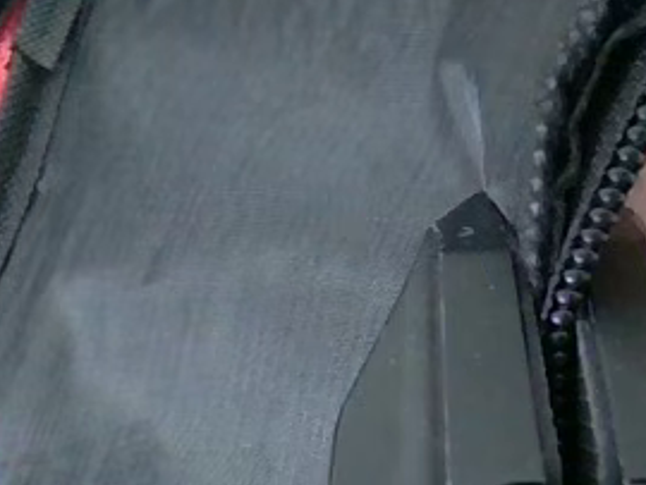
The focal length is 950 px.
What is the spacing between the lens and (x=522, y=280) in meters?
0.07

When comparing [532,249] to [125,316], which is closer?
[532,249]

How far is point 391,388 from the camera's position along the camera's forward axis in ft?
0.22

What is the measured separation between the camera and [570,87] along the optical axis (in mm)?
72

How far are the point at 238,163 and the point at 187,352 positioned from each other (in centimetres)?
2.5

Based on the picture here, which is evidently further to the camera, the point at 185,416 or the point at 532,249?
the point at 185,416

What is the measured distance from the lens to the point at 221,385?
0.12 m

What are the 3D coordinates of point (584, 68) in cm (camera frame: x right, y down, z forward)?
(2.1, -1.4, 7.2)

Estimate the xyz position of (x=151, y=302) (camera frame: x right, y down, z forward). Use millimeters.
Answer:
(-22, 8, 128)

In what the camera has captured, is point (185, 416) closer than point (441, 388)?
No

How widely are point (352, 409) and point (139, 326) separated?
6.6 centimetres

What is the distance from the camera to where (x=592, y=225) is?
6.9 cm

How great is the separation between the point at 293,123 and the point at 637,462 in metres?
0.07

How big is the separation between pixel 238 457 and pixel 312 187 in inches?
1.29

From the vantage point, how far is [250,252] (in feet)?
0.40

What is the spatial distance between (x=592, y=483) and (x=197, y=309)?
0.222ft

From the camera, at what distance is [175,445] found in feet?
0.39

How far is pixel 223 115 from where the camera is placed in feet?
0.43

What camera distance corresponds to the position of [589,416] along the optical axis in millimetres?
65

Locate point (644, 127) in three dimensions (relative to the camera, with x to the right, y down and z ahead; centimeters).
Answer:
(2.4, -0.8, 6.8)

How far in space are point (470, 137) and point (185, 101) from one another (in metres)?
0.05
